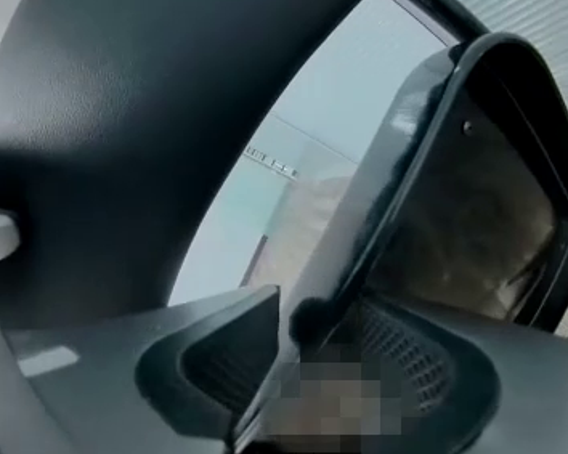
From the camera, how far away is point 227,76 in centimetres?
11.0

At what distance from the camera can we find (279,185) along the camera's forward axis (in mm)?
3435

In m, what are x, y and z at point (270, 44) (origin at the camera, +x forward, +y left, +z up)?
(0.104, 0.010, 0.094)

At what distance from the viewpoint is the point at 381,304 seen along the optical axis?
0.274 feet

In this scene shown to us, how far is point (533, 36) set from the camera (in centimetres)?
25.5

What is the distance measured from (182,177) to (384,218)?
0.106m

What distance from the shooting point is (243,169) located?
3.327m

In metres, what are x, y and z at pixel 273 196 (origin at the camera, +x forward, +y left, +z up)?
(3.474, 0.155, 0.429)

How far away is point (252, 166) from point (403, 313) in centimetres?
339.6

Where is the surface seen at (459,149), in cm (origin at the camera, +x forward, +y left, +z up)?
(12.4, -11.3, 4.6)

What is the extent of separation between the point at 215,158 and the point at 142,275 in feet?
0.290

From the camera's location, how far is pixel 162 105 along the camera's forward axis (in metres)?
0.113

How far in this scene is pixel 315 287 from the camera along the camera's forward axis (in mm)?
107

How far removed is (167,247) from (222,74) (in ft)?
0.342

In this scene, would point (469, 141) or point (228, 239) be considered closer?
point (469, 141)

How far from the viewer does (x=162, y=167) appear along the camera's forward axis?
0.127 m

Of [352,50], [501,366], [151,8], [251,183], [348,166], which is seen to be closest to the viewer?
[501,366]

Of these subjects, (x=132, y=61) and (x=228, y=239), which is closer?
(x=132, y=61)

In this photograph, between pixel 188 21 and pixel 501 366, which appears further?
pixel 188 21

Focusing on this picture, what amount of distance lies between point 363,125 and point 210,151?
1.177 m

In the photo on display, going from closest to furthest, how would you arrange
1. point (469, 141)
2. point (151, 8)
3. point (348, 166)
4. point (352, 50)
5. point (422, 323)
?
point (422, 323) < point (151, 8) < point (469, 141) < point (352, 50) < point (348, 166)

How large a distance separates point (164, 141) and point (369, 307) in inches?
4.98

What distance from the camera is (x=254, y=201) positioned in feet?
11.388
